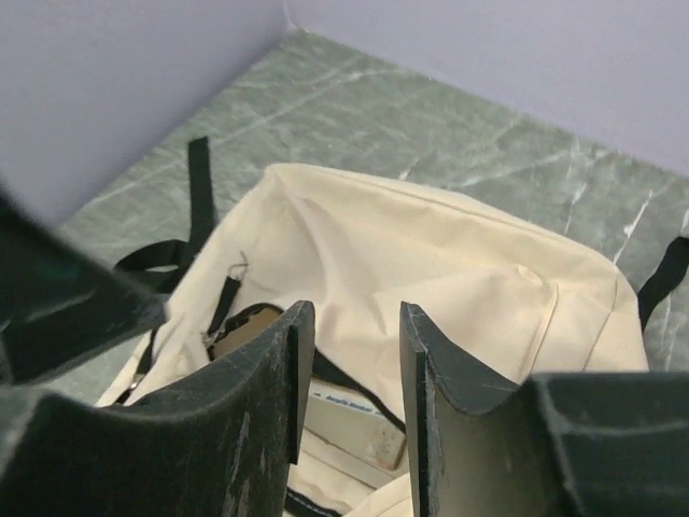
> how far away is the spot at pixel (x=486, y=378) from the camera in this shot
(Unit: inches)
3.3in
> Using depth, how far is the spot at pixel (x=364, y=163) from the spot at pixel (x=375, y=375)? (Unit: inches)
11.0in
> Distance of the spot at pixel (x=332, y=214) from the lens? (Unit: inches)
15.4in
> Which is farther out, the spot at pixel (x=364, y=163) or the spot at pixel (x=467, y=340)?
the spot at pixel (x=364, y=163)
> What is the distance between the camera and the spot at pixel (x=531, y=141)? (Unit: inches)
19.6in
